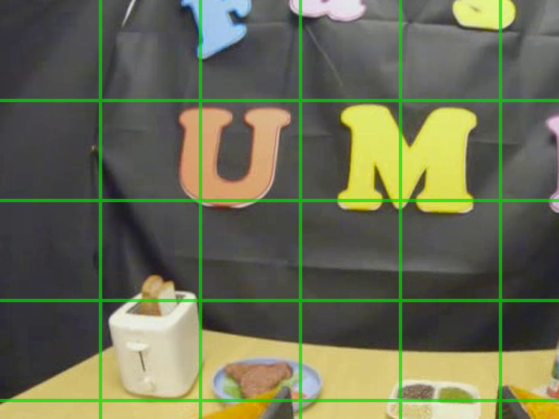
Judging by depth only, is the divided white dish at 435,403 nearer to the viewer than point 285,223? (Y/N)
Y
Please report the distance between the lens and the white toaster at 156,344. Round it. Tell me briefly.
0.59 meters from the camera.
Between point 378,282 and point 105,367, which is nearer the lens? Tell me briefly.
Point 105,367 sits closer.
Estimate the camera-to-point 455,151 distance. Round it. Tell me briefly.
It's roughly 0.97 meters from the lens.
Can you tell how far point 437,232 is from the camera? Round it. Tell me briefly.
Looks like 0.97 meters.
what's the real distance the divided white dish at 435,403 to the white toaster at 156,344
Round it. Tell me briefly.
Roughly 0.47 meters in a straight line.
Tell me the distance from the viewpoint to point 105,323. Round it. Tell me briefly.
1.13 meters from the camera.
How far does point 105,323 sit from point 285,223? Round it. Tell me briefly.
Around 0.67 meters.
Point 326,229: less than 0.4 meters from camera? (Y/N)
N
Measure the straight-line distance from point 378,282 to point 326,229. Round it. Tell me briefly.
That's roughly 0.20 meters.
